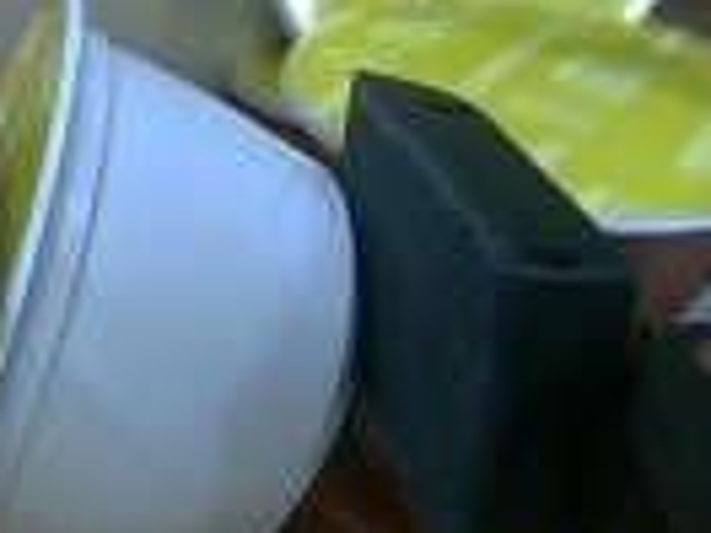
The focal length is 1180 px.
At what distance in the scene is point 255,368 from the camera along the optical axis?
8.5 cm

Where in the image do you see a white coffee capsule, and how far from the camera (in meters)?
(153, 309), 0.080 meters

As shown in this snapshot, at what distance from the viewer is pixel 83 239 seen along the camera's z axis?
0.08 meters

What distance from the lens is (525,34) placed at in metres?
0.14

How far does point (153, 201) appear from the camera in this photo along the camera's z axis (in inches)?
3.21

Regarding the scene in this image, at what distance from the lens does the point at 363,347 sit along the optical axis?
0.320 ft

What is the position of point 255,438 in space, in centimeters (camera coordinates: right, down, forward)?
(-0.7, 1.2, 8.6)

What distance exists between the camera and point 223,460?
0.280 ft

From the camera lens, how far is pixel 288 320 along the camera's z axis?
3.43 inches

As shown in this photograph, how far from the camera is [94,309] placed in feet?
0.25

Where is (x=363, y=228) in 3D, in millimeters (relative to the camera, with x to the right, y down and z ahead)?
(0, -3, 97)

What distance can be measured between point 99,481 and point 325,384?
0.02 meters

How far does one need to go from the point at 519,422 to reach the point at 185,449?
22 millimetres

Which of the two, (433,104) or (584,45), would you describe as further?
(584,45)

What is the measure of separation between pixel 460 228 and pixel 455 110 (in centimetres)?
1.8
